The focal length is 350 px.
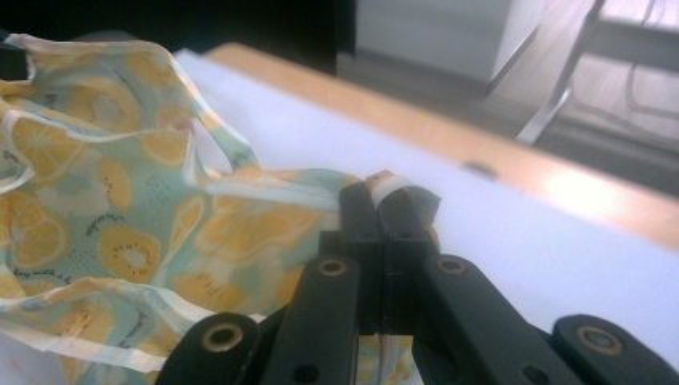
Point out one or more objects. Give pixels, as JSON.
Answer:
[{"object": "pale hem", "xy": [389, 185]}]

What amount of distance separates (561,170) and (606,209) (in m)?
0.06

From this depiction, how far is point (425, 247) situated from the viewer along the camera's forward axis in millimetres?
79

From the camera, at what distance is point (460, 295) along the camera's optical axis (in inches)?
2.47

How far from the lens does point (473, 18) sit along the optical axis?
1501mm

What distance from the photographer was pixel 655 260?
0.30 metres

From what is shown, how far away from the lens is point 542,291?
0.928 feet

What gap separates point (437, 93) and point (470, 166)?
138.0 centimetres

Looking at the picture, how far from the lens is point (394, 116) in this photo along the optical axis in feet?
1.57

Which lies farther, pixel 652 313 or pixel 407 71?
pixel 407 71

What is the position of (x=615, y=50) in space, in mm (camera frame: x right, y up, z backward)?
(1048, 535, -1308)

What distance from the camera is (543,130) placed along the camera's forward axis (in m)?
1.47

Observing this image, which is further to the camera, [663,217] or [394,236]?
[663,217]

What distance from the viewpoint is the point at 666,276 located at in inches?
11.36

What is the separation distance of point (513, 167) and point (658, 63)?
53.22 inches

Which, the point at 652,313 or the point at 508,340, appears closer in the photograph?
the point at 508,340

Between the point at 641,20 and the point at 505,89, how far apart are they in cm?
53.1

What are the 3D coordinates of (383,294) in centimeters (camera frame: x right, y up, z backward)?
(1.0, -2.4, -8.0)
